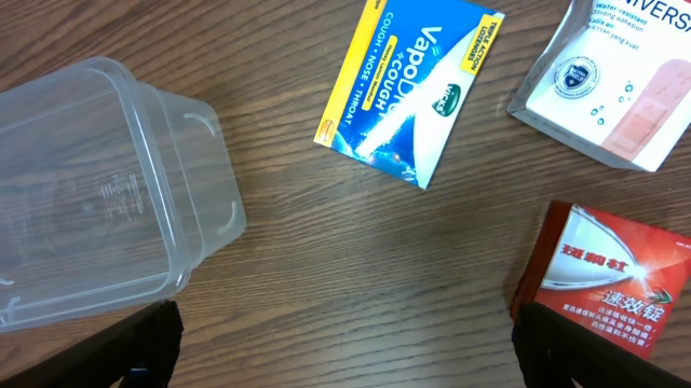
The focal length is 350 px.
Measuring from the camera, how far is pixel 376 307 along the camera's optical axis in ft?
0.881

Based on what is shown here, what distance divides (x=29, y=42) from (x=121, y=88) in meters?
0.222

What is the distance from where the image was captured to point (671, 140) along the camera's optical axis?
0.600ft

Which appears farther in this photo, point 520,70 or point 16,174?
point 16,174

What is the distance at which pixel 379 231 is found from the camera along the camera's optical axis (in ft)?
0.853

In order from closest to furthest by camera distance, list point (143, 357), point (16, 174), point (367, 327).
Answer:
point (143, 357), point (367, 327), point (16, 174)

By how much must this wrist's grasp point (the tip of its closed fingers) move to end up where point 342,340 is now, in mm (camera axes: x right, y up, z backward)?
(1, -83, -184)

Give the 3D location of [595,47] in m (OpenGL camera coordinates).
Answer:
(0.131, 0.075, -0.179)

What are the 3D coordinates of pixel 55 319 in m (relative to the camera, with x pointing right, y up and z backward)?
(-0.177, -0.079, -0.215)

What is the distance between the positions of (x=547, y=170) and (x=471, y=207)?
2.13 inches

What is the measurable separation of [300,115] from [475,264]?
167 millimetres

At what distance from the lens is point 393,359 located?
271 millimetres

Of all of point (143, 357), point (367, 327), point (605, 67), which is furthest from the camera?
point (367, 327)

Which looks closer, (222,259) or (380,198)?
(380,198)

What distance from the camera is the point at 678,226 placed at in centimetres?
21.9

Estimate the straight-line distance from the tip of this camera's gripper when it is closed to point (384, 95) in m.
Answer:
0.159

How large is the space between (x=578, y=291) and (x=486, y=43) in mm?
157

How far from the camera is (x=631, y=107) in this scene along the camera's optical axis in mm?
182

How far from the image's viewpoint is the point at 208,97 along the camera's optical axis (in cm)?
27.6

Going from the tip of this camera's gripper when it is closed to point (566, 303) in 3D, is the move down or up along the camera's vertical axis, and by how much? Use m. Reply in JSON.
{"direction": "down", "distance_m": 0.033}

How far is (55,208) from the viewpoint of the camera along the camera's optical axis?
0.322 meters

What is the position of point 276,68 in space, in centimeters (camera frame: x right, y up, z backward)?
(-4.9, 9.3, -26.0)

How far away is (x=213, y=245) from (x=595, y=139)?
23.4cm

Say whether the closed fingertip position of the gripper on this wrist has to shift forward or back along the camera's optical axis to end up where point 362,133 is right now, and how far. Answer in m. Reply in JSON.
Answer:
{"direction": "forward", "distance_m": 0.131}

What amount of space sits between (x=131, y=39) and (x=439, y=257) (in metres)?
0.299

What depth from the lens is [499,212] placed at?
24.0 cm

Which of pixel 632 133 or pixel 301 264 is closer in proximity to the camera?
pixel 632 133
